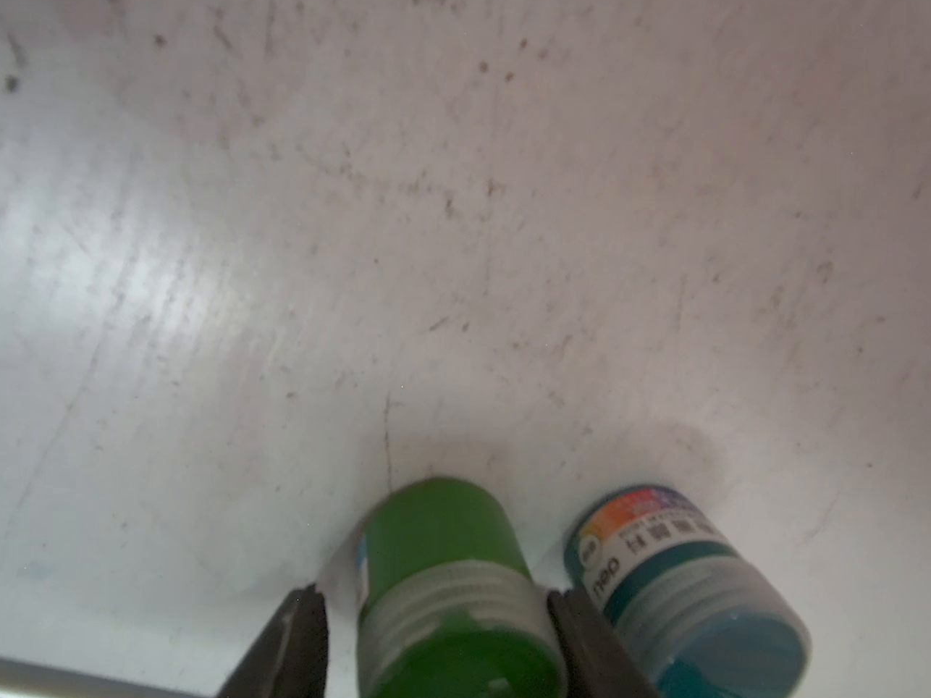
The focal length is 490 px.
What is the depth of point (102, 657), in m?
0.103
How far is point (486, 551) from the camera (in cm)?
8.6
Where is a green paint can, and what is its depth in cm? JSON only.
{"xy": [462, 670], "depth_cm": 7.3}
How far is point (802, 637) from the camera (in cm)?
8.9
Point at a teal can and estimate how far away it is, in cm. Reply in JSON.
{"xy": [713, 637], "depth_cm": 8.5}
